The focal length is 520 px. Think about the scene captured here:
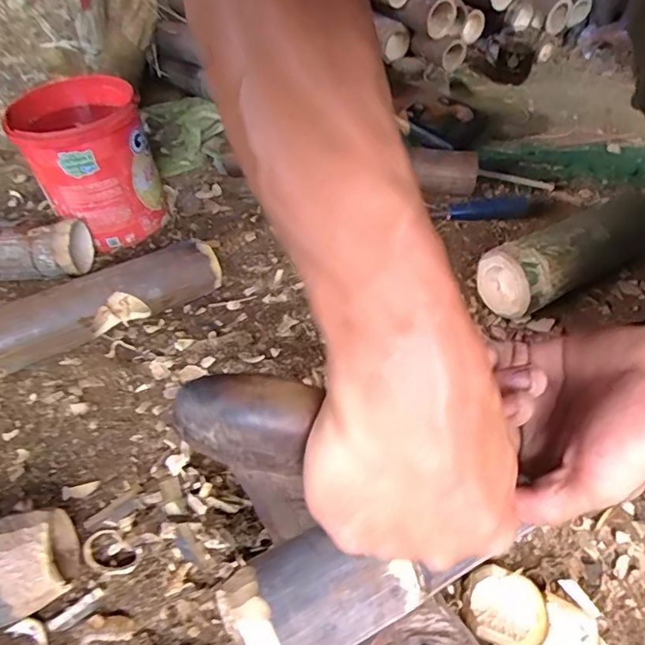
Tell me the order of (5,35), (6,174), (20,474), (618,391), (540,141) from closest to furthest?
(618,391) → (20,474) → (5,35) → (6,174) → (540,141)

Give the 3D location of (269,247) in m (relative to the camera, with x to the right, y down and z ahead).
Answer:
(-0.065, -0.092, 0.634)

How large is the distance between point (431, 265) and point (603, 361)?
13.4 centimetres

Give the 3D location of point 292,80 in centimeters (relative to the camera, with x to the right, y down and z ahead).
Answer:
(-1.1, -9.0, 19.0)

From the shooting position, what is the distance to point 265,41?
19.0cm

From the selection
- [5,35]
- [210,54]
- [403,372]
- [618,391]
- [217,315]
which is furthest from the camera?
[5,35]

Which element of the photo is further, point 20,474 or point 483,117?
point 483,117

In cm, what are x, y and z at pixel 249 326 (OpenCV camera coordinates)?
(-7.7, 0.4, 54.6)

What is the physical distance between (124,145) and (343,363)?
0.48 m

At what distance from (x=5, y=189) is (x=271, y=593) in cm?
67.4

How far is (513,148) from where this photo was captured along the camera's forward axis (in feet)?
2.60

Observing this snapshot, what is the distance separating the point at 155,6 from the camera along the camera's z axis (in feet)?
2.53

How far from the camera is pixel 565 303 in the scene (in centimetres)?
57.9

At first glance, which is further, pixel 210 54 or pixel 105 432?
pixel 105 432

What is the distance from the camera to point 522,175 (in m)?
0.74

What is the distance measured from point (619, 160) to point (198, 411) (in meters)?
0.77

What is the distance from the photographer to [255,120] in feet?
0.63

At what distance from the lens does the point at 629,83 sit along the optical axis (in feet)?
3.33

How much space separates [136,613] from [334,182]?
1.072 ft

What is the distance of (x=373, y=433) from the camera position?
0.602ft

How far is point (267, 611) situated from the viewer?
248 mm

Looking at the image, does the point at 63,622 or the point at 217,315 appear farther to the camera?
the point at 217,315

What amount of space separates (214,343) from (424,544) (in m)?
0.36
